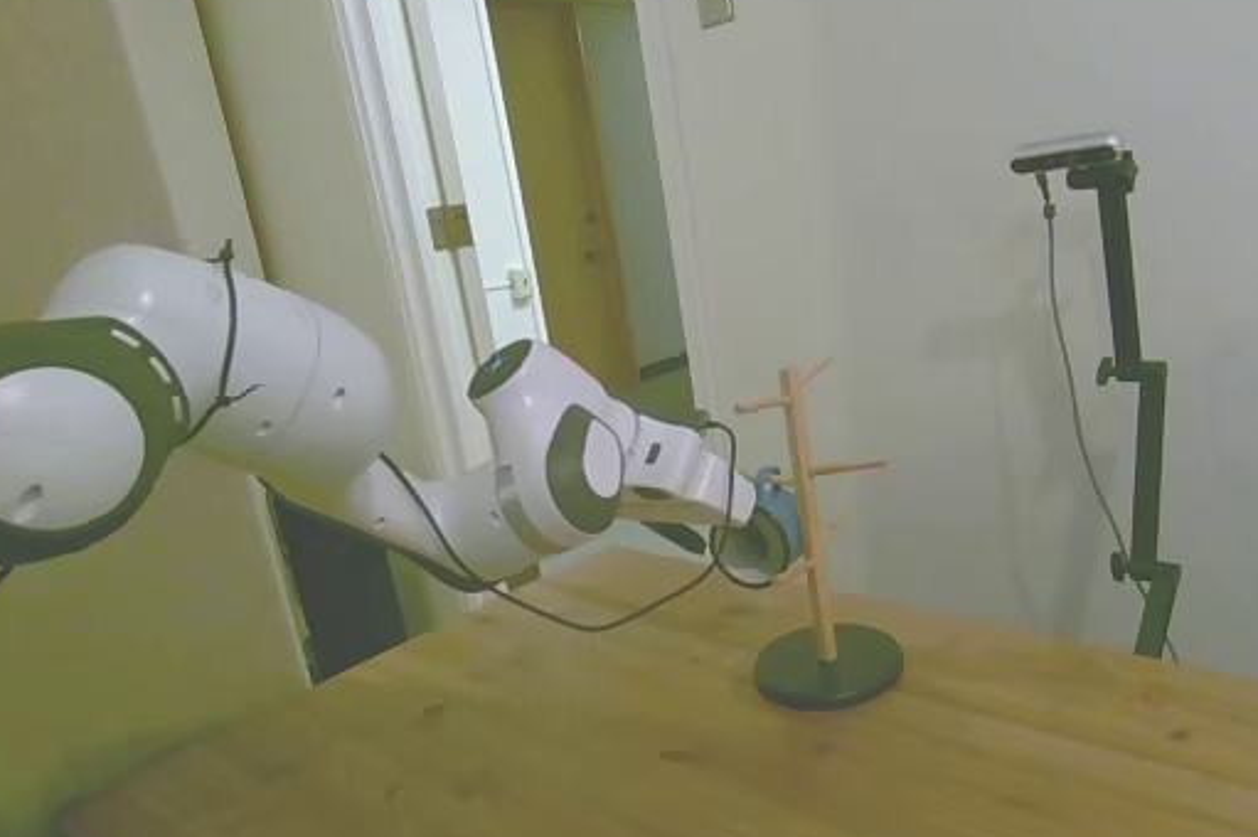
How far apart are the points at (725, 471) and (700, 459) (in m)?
0.03
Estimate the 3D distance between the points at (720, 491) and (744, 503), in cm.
3.2
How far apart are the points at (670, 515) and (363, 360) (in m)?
0.40
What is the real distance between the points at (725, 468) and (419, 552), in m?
0.27
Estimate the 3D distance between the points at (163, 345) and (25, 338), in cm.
8.8
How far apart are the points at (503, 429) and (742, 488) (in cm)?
22.8
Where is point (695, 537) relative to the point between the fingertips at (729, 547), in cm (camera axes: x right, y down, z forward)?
-3.8, -0.9, 1.6
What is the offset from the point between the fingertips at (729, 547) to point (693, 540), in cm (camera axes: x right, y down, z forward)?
-4.0, -0.6, 1.3
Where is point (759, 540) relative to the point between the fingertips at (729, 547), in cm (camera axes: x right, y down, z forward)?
3.1, -1.2, -4.2
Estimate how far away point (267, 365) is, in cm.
52.7
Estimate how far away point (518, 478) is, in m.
0.74
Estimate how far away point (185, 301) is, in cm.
49.8
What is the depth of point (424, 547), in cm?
76.2
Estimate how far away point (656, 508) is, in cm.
92.9
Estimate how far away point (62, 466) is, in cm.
39.5
